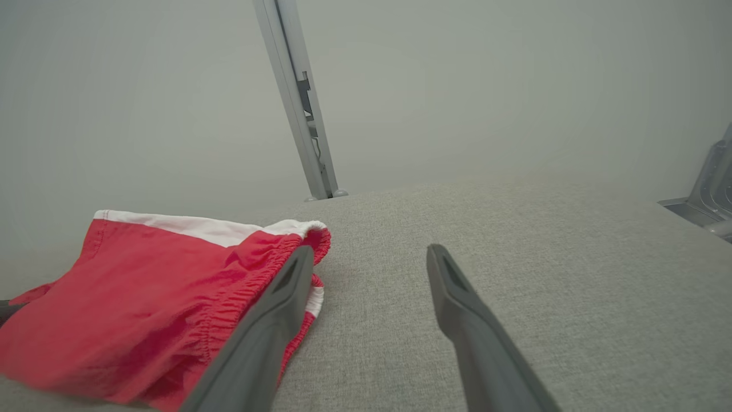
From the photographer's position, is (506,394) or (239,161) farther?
(239,161)

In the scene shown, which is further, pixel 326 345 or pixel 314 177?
pixel 314 177

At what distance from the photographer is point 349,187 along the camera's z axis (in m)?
0.695

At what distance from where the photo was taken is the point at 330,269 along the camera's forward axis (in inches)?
9.25

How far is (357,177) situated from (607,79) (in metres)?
0.569

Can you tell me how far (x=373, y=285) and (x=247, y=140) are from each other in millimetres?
534

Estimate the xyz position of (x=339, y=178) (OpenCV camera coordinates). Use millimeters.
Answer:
(-61, -122, 681)

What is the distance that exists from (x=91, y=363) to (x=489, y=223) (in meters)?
0.301

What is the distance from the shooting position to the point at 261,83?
555 mm

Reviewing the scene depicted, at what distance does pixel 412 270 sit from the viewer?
220 millimetres

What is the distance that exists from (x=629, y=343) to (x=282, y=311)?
0.613 ft

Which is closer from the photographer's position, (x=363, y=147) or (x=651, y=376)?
(x=651, y=376)

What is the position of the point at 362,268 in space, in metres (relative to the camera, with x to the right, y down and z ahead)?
(-0.002, 0.032, 0.231)

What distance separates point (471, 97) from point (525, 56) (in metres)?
0.121

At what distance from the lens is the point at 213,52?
522 millimetres

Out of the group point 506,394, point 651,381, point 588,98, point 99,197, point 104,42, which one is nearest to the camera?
point 506,394

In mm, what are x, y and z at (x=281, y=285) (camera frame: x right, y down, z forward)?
(-25, 17, 86)

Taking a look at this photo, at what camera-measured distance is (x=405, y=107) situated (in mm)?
594

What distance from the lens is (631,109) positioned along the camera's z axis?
59.7 centimetres

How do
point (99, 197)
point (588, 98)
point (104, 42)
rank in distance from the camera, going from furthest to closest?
1. point (99, 197)
2. point (588, 98)
3. point (104, 42)

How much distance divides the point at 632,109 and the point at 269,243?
2.693ft

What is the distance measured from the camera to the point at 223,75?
1.786ft

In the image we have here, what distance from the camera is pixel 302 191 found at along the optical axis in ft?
2.249
